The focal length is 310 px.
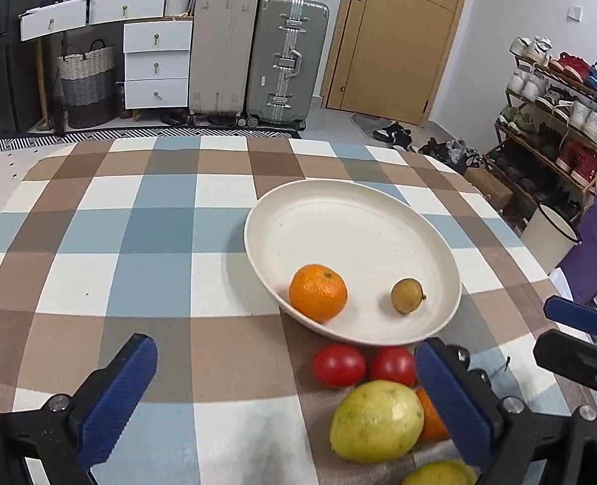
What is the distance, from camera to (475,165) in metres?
1.817

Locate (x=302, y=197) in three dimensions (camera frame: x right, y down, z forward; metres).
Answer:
(0.004, -0.055, 0.374)

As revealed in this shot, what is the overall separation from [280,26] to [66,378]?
198.1 centimetres

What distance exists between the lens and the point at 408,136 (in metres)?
2.068

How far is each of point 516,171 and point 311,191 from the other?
173.2 centimetres

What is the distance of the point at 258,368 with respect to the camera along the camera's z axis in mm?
222

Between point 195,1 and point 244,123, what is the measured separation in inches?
36.44

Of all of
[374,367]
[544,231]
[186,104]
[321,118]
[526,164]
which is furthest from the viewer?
[321,118]

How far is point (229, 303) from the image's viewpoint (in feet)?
0.861

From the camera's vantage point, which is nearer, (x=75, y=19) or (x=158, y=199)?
(x=158, y=199)

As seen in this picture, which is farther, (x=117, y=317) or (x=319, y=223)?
(x=319, y=223)

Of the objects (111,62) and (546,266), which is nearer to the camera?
(546,266)

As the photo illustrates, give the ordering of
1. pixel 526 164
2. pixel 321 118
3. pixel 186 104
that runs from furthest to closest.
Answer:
pixel 321 118
pixel 186 104
pixel 526 164

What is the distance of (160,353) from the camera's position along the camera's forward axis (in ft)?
0.695

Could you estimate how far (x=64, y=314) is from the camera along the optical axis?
0.210 meters

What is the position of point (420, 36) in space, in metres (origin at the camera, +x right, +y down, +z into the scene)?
(1.141, -1.883, 2.222)

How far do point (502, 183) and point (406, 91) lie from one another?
1.505 meters

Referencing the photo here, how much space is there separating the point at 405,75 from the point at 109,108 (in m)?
2.562

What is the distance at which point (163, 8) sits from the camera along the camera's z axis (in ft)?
4.633

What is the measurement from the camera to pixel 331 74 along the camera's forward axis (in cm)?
246.9

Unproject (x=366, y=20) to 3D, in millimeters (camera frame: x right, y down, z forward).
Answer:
(597, -1894, 2109)

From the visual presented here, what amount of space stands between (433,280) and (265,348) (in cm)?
20.2

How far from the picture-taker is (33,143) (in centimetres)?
147.3
